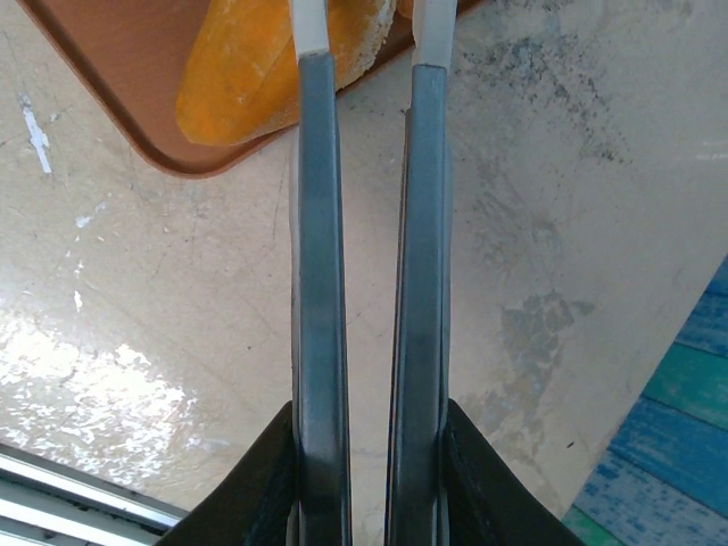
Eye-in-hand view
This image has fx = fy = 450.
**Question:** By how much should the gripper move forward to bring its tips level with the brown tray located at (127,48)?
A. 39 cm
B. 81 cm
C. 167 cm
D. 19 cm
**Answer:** D

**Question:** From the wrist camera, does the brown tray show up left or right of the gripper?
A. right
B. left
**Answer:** B

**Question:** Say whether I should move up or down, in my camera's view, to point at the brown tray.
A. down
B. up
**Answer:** B

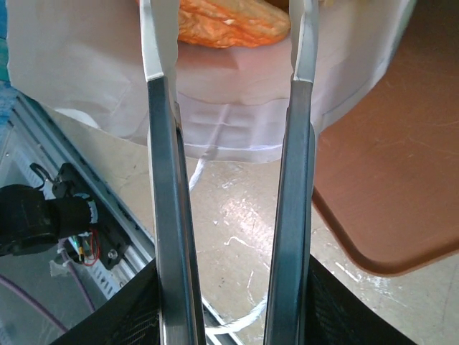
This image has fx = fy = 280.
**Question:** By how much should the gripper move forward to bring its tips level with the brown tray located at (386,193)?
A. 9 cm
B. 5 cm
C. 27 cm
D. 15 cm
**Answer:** D

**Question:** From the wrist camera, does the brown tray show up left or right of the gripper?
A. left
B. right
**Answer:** B

